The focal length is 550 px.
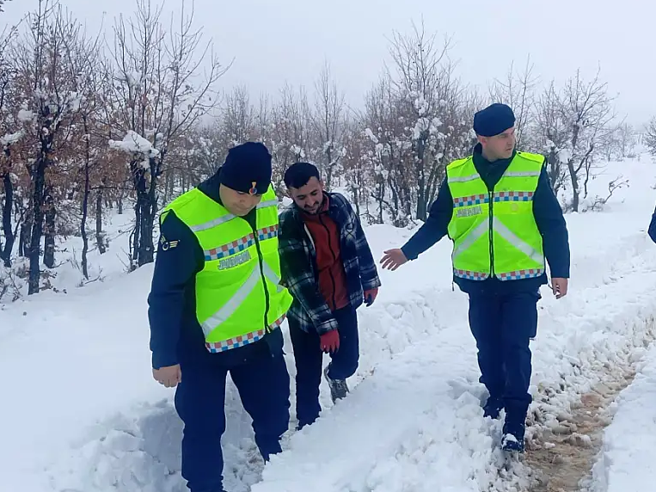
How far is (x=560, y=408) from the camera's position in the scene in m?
4.11

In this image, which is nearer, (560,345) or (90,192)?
(560,345)

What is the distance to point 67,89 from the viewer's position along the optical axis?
12.1 meters

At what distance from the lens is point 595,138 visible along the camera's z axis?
2611cm

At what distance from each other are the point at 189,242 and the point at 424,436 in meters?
1.79

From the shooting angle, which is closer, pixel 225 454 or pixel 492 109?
pixel 492 109

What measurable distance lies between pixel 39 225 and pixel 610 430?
12.7 metres

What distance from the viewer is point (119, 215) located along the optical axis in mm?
34426

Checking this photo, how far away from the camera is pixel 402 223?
17.7 metres

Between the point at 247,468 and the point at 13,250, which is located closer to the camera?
the point at 247,468

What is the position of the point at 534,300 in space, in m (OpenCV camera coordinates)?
(1.34, 0.35, 3.43)

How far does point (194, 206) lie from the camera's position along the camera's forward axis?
9.47ft

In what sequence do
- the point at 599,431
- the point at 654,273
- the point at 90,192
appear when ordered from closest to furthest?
1. the point at 599,431
2. the point at 654,273
3. the point at 90,192

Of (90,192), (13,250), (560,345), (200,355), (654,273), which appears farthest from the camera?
(13,250)

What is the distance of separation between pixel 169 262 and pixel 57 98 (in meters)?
10.5

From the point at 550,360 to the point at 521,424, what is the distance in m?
1.44

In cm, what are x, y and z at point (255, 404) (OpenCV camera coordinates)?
(-42, 94, 331)

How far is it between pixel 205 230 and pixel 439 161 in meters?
16.2

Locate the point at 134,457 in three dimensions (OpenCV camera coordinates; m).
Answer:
(-1.15, 1.27, 3.43)

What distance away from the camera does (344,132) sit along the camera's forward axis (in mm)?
26217

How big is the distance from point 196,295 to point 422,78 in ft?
52.2

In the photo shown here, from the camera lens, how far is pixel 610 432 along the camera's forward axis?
11.6ft

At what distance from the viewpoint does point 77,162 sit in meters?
14.3
